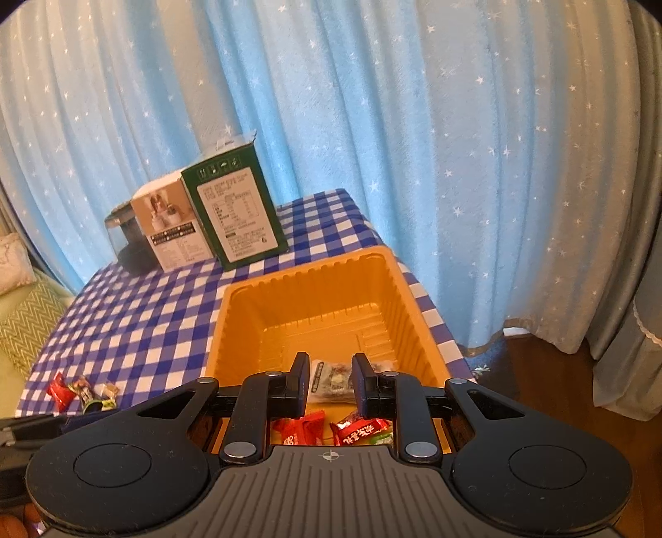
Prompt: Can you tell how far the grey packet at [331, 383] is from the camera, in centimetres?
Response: 29cm

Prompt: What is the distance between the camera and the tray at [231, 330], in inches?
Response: 13in

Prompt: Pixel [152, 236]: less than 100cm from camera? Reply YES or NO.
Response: YES

